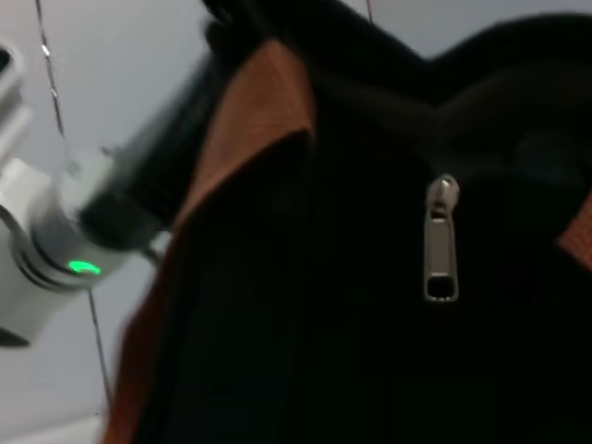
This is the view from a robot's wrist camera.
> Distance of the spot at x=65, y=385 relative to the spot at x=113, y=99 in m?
0.322
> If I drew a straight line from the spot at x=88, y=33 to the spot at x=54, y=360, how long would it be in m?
0.362
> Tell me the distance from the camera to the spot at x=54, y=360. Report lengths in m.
0.760
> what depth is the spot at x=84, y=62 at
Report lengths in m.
0.764
